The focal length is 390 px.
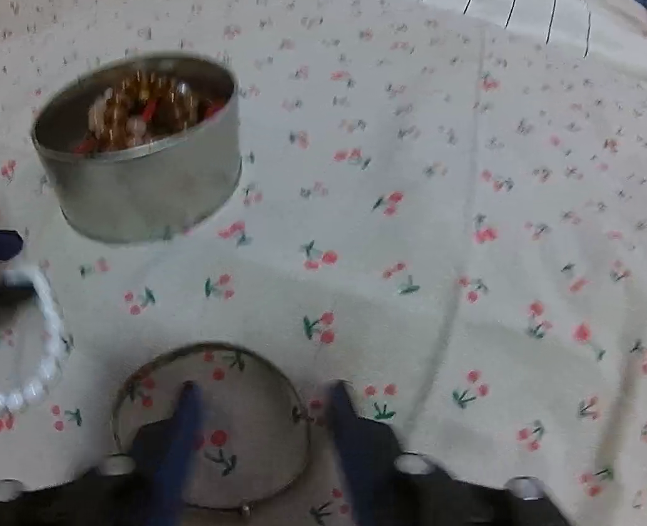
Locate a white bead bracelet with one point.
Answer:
(38, 361)

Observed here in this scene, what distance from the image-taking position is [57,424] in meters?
0.106

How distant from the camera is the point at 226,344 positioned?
0.420 feet

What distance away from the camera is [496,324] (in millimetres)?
134

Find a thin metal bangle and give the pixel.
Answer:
(209, 430)

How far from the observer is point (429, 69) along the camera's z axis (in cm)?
25.2

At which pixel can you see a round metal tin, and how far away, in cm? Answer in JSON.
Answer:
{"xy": [144, 192], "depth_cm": 13.7}

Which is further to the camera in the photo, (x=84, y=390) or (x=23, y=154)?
(x=23, y=154)

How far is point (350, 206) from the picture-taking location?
0.168 meters

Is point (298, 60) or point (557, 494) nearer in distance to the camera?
point (557, 494)

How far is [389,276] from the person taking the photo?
14.5 centimetres

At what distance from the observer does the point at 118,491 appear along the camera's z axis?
0.060 m

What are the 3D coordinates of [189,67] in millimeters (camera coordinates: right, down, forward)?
(-66, -105, 176)

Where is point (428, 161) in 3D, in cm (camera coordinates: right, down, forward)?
(5.4, -5.1, 18.6)

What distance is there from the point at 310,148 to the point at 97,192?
4.24 inches

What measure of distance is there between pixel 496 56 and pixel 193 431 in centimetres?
33.7

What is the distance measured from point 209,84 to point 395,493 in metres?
0.189

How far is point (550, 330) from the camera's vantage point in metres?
0.135

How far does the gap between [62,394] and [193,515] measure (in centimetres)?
6.6

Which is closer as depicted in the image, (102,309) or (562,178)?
(102,309)
